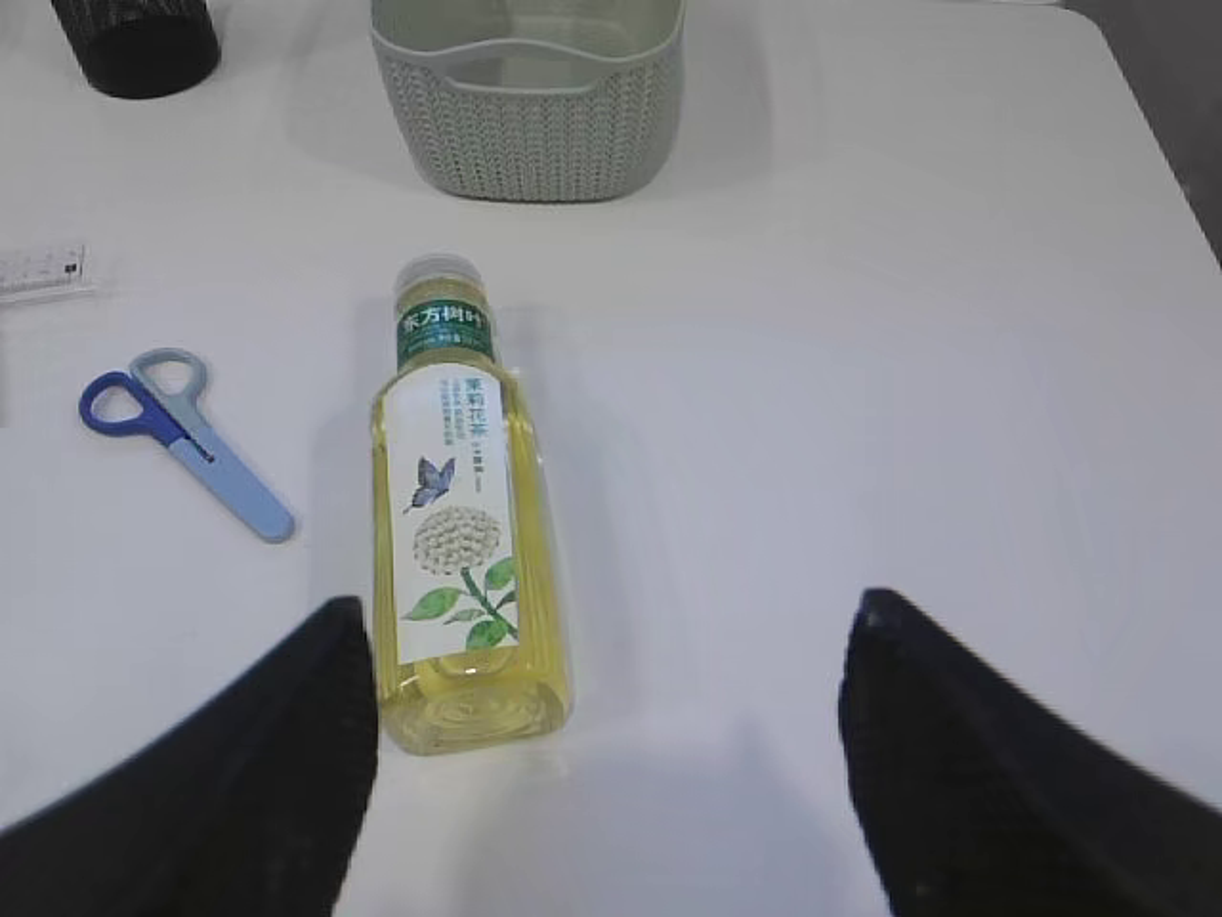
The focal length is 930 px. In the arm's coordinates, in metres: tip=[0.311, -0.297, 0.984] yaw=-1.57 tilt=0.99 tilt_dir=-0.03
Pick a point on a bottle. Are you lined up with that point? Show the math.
Bottle: at (466, 526)
Where the gripper would land if lowered straight down: (569, 862)
Gap right in the image ≈ -0.036 m
Gap up in the image ≈ 0.095 m
Image right, in the arm's axes = (cos(yaw), sin(yaw)) = (cos(-1.57), sin(-1.57)) = (0.001, -1.000)
Image up, in the arm's axes = (-sin(yaw), cos(yaw)) = (1.000, 0.001)
Move = gap right × image right + gap up × image up = -0.036 × (0.001, -1.000) + 0.095 × (1.000, 0.001) = (0.095, 0.036) m
Goal = tip + move = (0.311, -0.297) + (0.095, 0.036) = (0.406, -0.261) m
Length of the move = √(0.095² + 0.036²) = 0.102 m
Lined up (within 0.02 m)? 0.102 ≥ 0.02, so no
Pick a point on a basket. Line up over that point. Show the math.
Basket: at (527, 104)
Where the gripper would land if lowered straight down: (569, 862)
Gap right in the image ≈ -0.023 m
Gap up in the image ≈ 0.318 m
Image right, in the arm's axes = (cos(yaw), sin(yaw)) = (cos(-1.57), sin(-1.57)) = (0.001, -1.000)
Image up, in the arm's axes = (-sin(yaw), cos(yaw)) = (1.000, 0.001)
Move = gap right × image right + gap up × image up = -0.023 × (0.001, -1.000) + 0.318 × (1.000, 0.001) = (0.318, 0.023) m
Goal = tip + move = (0.311, -0.297) + (0.318, 0.023) = (0.629, -0.274) m
Length of the move = √(0.318² + 0.023²) = 0.319 m
Lined up to begin with (within 0.02 m)? 0.319 ≥ 0.02, so no
